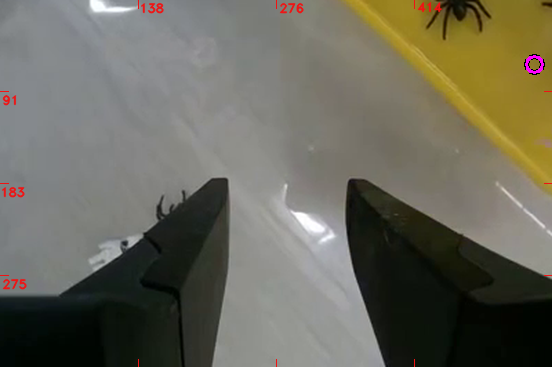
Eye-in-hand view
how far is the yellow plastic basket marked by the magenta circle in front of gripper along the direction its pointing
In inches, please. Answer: Approximately 4.1 inches
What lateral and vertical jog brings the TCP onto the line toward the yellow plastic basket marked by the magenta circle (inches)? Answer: 4.6 inches to the right, 0.5 inches up
